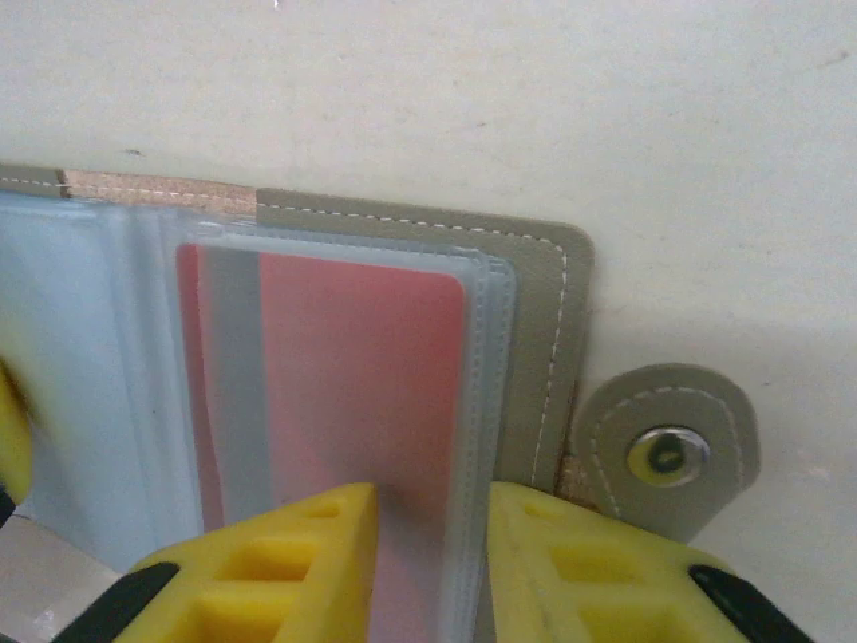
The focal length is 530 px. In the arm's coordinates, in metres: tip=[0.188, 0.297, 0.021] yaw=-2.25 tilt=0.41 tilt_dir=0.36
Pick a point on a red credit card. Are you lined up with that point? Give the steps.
Red credit card: at (362, 375)
Going straight down, the gripper lands at: (434, 508)
Error right in the picture: about -0.013 m
Error up in the picture: about 0.024 m
Picture right, in the arm's axes = (cos(yaw), sin(yaw)) = (cos(-2.25), sin(-2.25)) = (-0.628, -0.778)
Picture up, in the arm's axes = (-sin(yaw), cos(yaw)) = (0.778, -0.628)
Move = error right * picture right + error up * picture up = -0.013 * (-0.628, -0.778) + 0.024 * (0.778, -0.628) = (0.027, -0.005) m
Target = tip + move = (0.188, 0.297) + (0.027, -0.005) = (0.215, 0.292) m
Distance to move = sqrt(0.027^2 + (-0.005)^2) = 0.027 m
Lined up (within 0.02 m)? 0.027 >= 0.02, so no
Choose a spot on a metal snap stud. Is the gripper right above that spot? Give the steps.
Metal snap stud: at (667, 456)
Going straight down, the gripper lands at: (434, 508)
Error right in the picture: about 0.036 m
Error up in the picture: about 0.015 m
Picture right, in the arm's axes = (cos(yaw), sin(yaw)) = (cos(-2.25), sin(-2.25)) = (-0.628, -0.778)
Picture up, in the arm's axes = (-sin(yaw), cos(yaw)) = (0.778, -0.628)
Move = error right * picture right + error up * picture up = 0.036 * (-0.628, -0.778) + 0.015 * (0.778, -0.628) = (-0.011, -0.037) m
Target = tip + move = (0.188, 0.297) + (-0.011, -0.037) = (0.177, 0.260) m
Distance to move = sqrt((-0.011)^2 + (-0.037)^2) = 0.039 m
Lined up (within 0.02 m)? 0.039 >= 0.02, so no
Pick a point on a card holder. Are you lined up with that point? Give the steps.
Card holder: at (549, 308)
Going straight down, the gripper lands at: (434, 508)
Error right in the picture: about 0.017 m
Error up in the picture: about 0.037 m
Picture right, in the arm's axes = (cos(yaw), sin(yaw)) = (cos(-2.25), sin(-2.25)) = (-0.628, -0.778)
Picture up, in the arm's axes = (-sin(yaw), cos(yaw)) = (0.778, -0.628)
Move = error right * picture right + error up * picture up = 0.017 * (-0.628, -0.778) + 0.037 * (0.778, -0.628) = (0.018, -0.036) m
Target = tip + move = (0.188, 0.297) + (0.018, -0.036) = (0.206, 0.261) m
Distance to move = sqrt(0.018^2 + (-0.036)^2) = 0.040 m
Lined up (within 0.02 m)? 0.040 >= 0.02, so no
